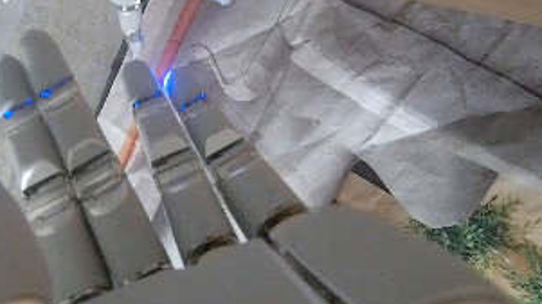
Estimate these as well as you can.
more remote of the point at [137, 153] and the point at [377, 132] = the point at [137, 153]
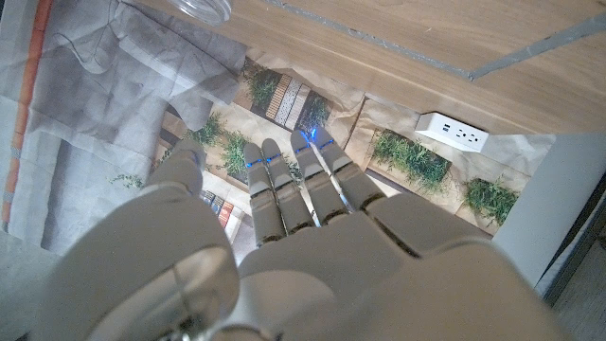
more remote of the point at [398, 16] and the point at [200, 44] = the point at [200, 44]
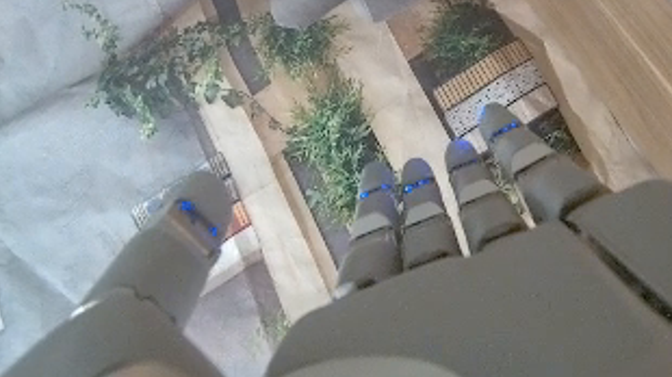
more remote of the point at [256, 308] and the point at [582, 3] = the point at [256, 308]
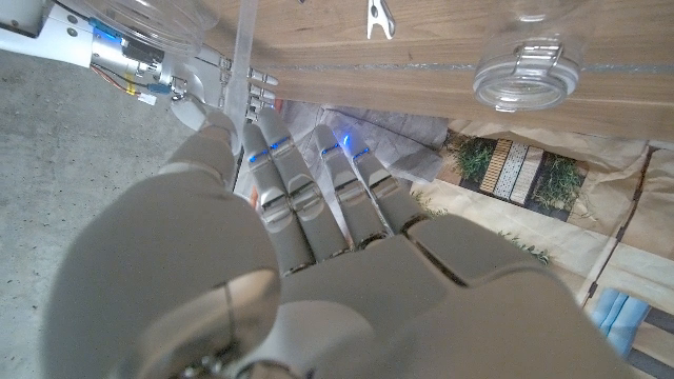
more remote of the point at [593, 205] and the point at [94, 191] = the point at [94, 191]
